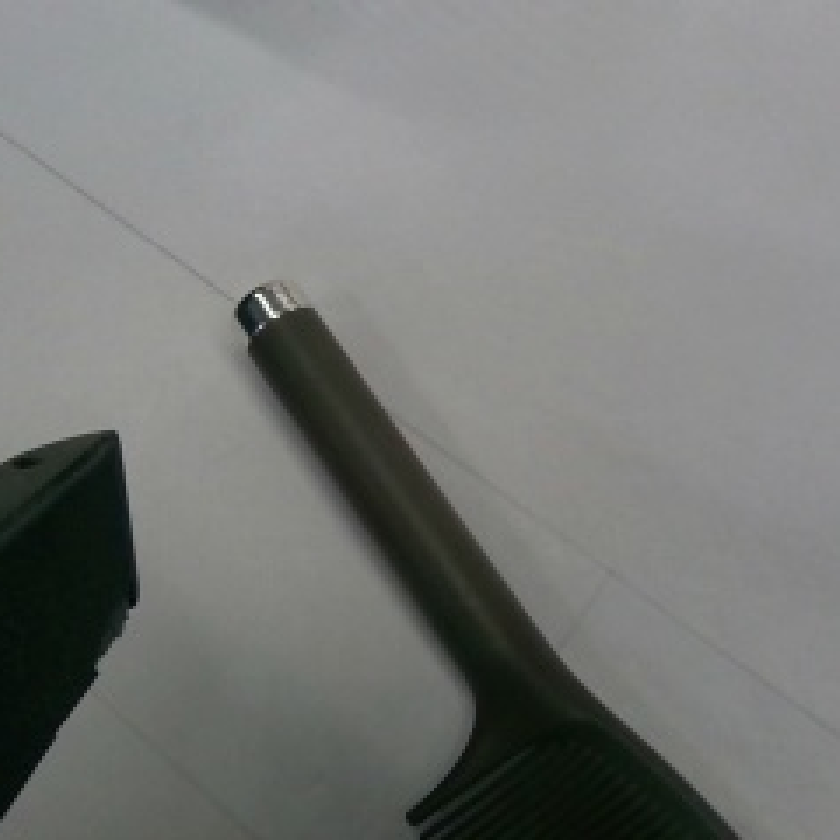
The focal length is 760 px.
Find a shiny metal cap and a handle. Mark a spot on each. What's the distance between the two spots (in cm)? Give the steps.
Shiny metal cap: at (274, 299), depth ≈ 17.8 cm
Handle: at (495, 645), depth ≈ 15.7 cm
Offset in the image plane ≈ 9.0 cm
Depth offset = 17.8 - 15.7 = 2.1 cm
Straight-line distance = sqrt(offset in the image plane^2 + depth offset^2) = sqrt(9.0^2 + 2.1^2) = 9.2 cm
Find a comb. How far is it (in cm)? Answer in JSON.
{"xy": [558, 778], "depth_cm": 15.2}
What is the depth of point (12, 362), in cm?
19.5
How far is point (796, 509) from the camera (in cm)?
17.3
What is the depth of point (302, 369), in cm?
17.1
